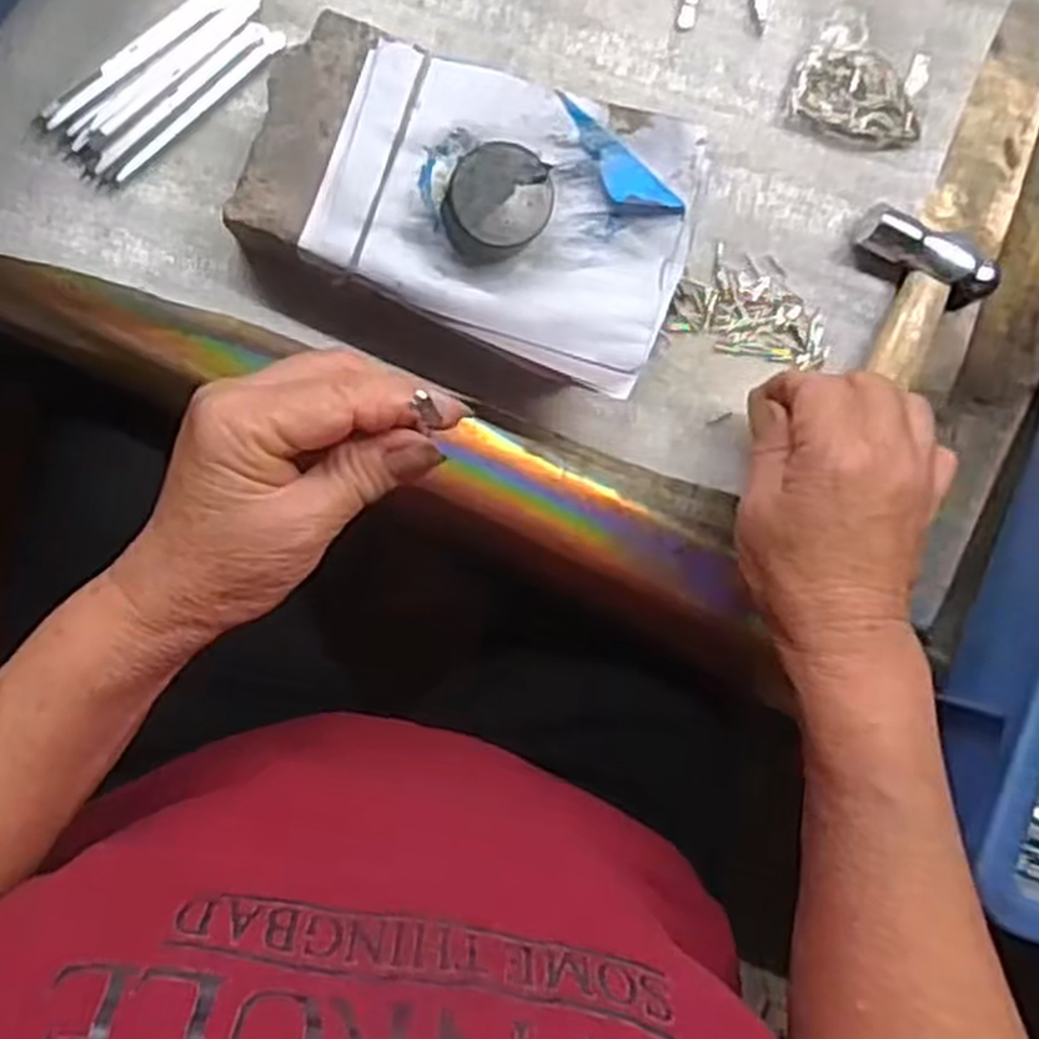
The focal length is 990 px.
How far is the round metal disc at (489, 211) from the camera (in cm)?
36.4
